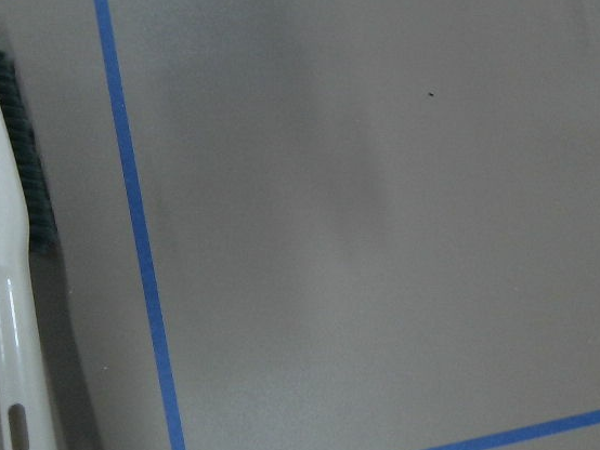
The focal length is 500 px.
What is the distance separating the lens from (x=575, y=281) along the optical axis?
39.0 cm

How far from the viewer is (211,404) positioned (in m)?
0.360

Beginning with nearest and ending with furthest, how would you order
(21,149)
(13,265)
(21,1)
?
(13,265) < (21,149) < (21,1)

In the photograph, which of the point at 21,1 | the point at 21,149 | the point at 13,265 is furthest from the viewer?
the point at 21,1

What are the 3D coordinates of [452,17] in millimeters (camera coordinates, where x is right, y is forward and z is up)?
(117, 393, 160)

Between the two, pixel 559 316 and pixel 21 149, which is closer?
pixel 21 149

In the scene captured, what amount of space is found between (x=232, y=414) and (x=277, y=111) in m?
0.226

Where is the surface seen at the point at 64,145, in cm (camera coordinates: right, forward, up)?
(-17.2, 36.0, 5.8)

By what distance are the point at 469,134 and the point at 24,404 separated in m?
0.349

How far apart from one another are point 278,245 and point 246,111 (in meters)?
0.103

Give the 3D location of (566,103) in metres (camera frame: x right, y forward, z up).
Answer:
(0.208, 0.397, 0.095)

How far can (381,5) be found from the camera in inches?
15.30

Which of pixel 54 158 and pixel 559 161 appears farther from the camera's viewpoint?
pixel 559 161

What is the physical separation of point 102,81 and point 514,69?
1.030 feet

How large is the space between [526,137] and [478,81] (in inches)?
2.26

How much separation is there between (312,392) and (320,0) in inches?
11.61

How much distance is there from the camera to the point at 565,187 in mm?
393

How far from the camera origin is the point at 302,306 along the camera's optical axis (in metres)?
0.370

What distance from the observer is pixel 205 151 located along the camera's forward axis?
37.0 cm

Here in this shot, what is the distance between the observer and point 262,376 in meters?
0.365

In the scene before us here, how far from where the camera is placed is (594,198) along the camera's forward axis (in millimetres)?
395

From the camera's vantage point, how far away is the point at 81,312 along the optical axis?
1.165ft
